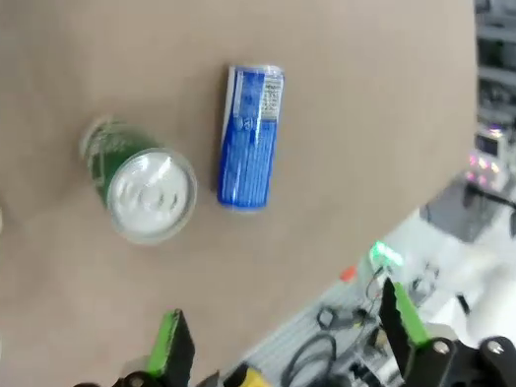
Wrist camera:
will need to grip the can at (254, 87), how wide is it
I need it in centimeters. About 5.0 centimeters.
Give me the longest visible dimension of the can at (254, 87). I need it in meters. It's about 0.134 meters long.
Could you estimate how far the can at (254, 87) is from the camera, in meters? It's 0.298 meters away.
